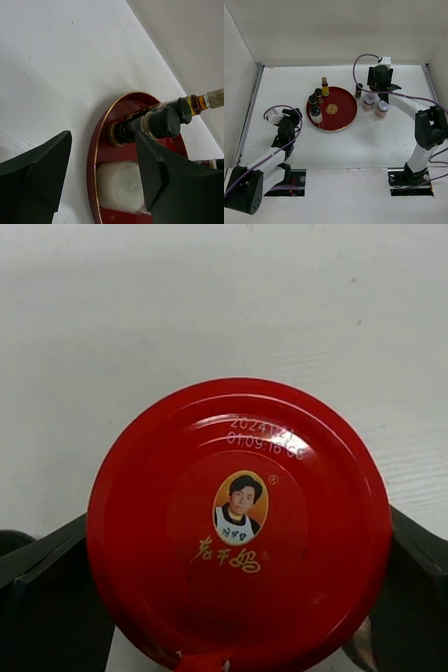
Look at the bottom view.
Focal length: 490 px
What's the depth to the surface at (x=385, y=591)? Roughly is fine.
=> 5 inches
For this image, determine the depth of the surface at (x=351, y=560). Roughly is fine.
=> 4 inches
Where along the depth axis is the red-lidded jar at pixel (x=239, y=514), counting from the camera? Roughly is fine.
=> 4 inches
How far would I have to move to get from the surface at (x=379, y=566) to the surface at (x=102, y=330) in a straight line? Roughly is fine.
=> 11 inches
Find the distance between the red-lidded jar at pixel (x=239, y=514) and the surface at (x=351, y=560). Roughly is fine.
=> 1 inch
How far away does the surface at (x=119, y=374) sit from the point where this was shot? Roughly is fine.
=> 13 inches
